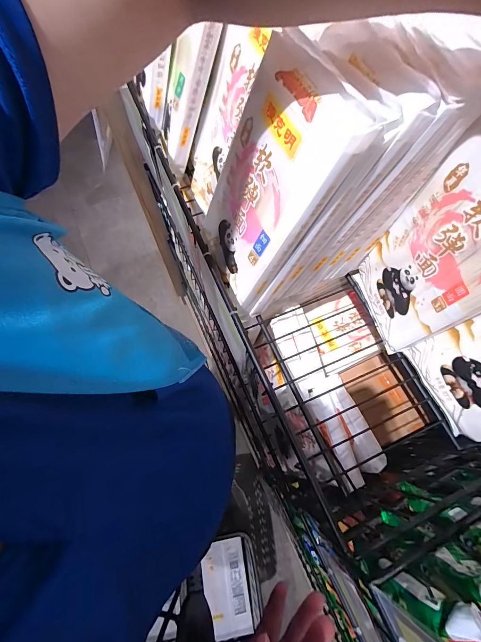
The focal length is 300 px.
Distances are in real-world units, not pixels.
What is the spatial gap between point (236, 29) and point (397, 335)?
40.1 cm

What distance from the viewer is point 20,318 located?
0.149m

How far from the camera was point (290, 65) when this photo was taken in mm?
235

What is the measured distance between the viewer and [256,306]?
0.395 meters

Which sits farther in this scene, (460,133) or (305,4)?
(460,133)

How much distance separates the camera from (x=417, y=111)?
0.693 feet

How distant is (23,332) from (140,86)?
1.623ft

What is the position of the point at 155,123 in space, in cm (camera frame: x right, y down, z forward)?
(-14.0, -32.4, 49.1)

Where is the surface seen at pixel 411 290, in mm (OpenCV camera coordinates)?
(197, -35, 345)

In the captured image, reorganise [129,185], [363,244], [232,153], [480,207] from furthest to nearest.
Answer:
[129,185]
[363,244]
[232,153]
[480,207]

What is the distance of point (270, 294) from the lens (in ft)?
1.232

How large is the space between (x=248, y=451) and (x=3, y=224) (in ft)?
4.365

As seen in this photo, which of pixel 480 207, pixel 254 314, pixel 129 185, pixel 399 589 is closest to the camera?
pixel 399 589

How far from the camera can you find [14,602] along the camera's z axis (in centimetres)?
14.0

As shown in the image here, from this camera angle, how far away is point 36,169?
0.168m

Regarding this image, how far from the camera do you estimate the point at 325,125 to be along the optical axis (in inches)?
8.56

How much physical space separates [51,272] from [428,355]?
1.335 feet

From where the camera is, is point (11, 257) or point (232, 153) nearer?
point (11, 257)

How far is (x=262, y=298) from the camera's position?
0.381 metres

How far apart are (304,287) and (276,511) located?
3.691ft

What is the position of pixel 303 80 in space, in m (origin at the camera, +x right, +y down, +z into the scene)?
(0.047, -0.181, 0.226)

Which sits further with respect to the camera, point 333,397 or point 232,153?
point 333,397

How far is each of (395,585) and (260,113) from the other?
1.326 ft
